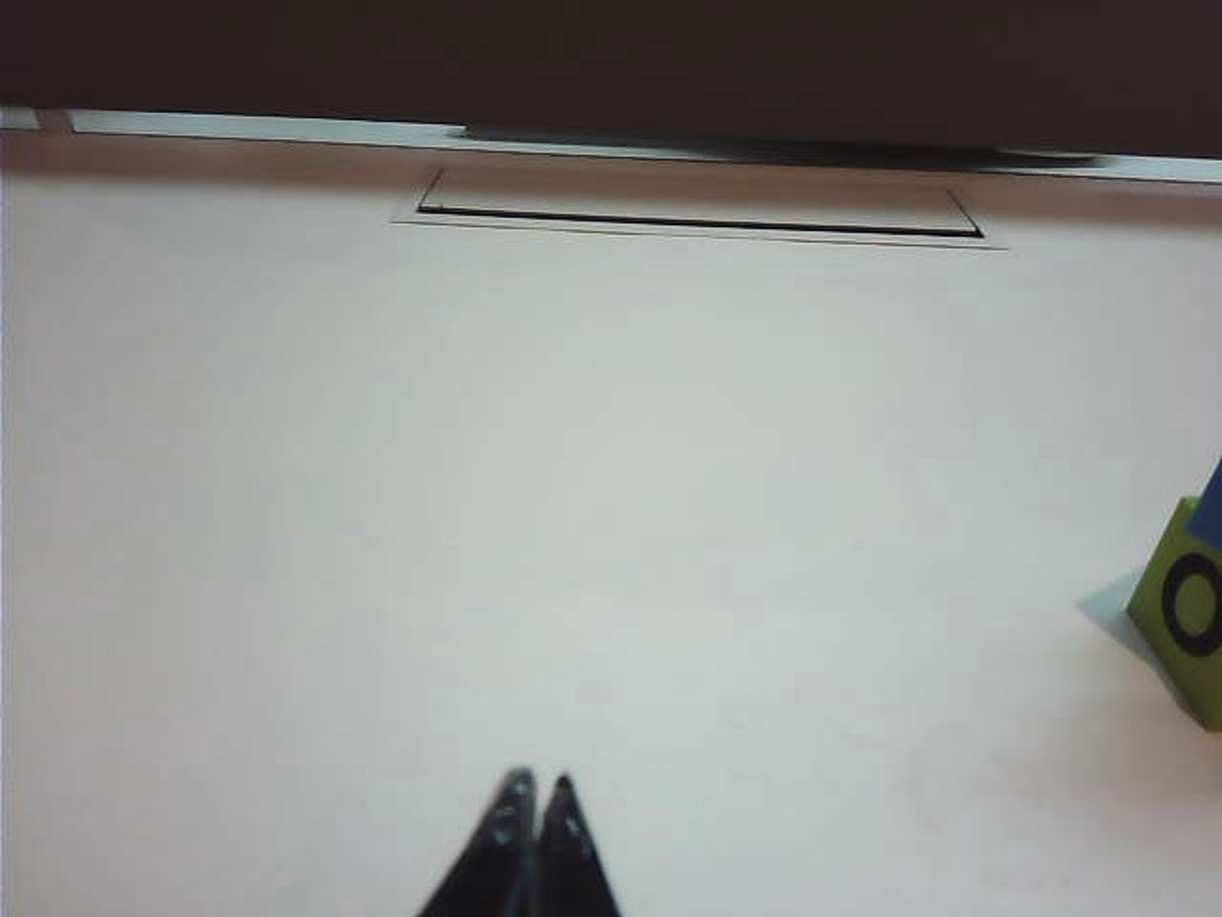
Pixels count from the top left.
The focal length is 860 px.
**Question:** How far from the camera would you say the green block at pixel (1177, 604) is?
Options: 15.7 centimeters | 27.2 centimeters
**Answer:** 27.2 centimeters

